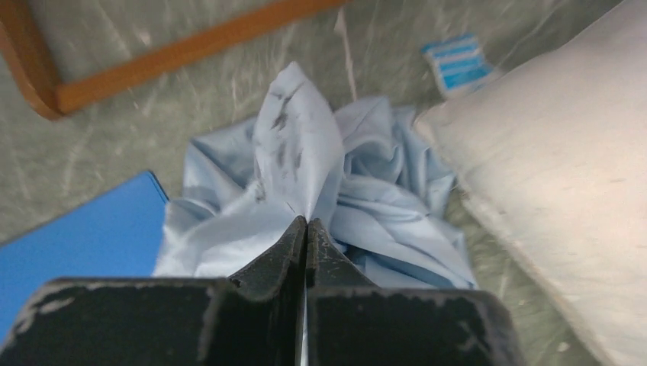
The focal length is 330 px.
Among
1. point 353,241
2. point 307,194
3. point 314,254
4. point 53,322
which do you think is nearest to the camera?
point 53,322

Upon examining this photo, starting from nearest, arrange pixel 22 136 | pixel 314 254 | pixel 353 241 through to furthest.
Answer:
pixel 314 254 → pixel 353 241 → pixel 22 136

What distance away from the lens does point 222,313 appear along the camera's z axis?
0.033 meters

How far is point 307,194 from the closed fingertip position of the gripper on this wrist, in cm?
4.7

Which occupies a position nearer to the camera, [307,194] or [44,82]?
[307,194]

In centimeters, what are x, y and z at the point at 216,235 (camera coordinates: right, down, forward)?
(-7.1, 3.4, 21.9)

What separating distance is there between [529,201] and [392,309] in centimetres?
23.1

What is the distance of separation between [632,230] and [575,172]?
45 millimetres

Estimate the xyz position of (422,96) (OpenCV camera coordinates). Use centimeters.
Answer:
(9.4, -8.4, 31.0)

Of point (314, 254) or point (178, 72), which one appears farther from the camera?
point (178, 72)

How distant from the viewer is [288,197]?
0.677 ft

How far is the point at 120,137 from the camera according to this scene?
29.8cm

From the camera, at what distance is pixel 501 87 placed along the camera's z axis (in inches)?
9.38

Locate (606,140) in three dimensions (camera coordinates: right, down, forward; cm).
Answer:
(16.7, -2.6, 19.1)

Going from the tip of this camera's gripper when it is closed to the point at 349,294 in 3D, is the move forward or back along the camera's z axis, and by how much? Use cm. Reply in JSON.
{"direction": "back", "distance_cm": 11.6}

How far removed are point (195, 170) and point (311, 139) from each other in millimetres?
139

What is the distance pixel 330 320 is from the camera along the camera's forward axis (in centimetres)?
3.2

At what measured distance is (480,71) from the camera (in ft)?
0.955

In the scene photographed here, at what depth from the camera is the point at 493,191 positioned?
0.780 ft

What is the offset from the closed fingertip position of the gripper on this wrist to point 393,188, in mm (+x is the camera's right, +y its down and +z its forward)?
(59, -15, 96)

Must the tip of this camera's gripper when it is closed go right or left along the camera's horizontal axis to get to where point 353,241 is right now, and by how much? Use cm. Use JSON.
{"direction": "right", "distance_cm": 2.8}

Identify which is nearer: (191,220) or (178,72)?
(191,220)

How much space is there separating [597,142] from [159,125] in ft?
1.086

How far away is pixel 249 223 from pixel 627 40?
26.4 centimetres

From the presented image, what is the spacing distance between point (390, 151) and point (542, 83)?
0.368ft

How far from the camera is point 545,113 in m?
0.210

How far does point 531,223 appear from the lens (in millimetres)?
227
